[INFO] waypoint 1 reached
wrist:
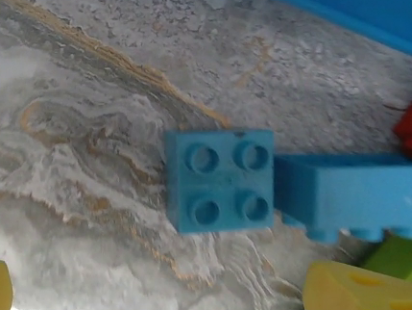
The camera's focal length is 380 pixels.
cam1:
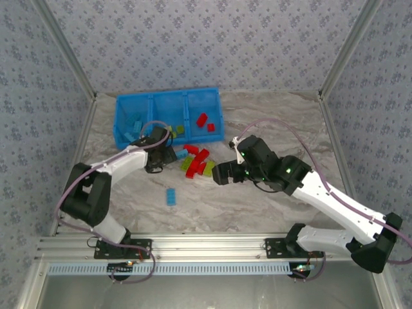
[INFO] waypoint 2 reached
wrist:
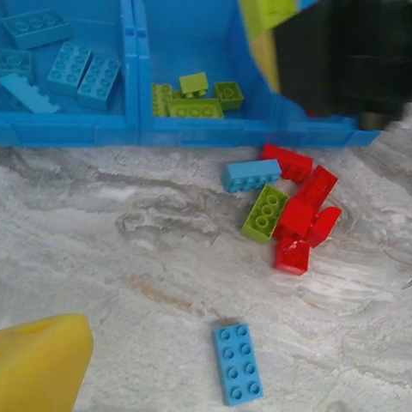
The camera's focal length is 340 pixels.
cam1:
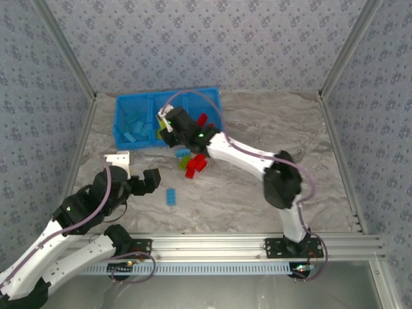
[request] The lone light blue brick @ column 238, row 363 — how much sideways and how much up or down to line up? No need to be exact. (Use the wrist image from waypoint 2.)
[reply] Left: 2 centimeters / down: 18 centimeters
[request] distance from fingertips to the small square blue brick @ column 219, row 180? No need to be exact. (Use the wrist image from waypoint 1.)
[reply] Around 4 centimeters
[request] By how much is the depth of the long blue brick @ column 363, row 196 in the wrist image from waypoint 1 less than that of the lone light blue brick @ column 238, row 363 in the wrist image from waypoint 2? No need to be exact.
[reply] 18 centimeters
